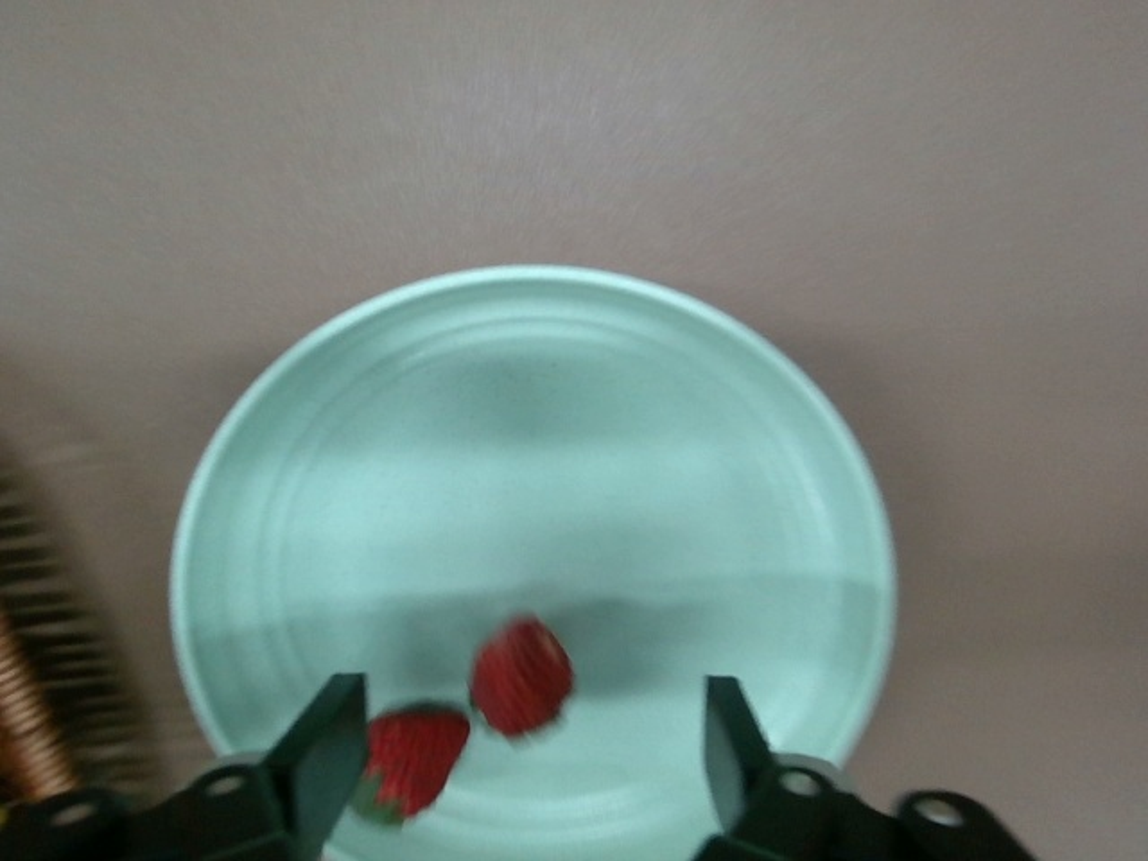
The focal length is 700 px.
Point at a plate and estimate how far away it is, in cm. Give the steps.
Pixel: (539, 377)
Edge pixels: (173, 564), (894, 564)
Span in the image = 894 - 173 = 721 px
Actual span ≈ 19.4 cm
Depth = focal length * actual span / span in the image = 700 * 19.4 / 721 = 18.8 cm
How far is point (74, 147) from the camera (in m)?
0.182
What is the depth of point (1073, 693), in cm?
23.0
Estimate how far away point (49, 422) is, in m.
0.200
